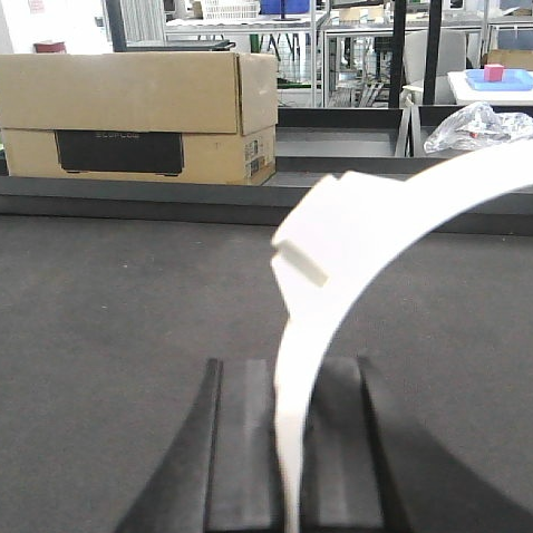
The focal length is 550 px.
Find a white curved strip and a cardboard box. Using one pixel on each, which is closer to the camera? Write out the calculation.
White curved strip: at (358, 220), depth ≈ 10.2 cm
Cardboard box: at (143, 116), depth ≈ 94.9 cm
Compare the depths: 10.2 < 94.9
Closer to the camera: white curved strip
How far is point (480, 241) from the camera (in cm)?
87.8
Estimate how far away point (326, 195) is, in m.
0.112
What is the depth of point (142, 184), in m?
0.979
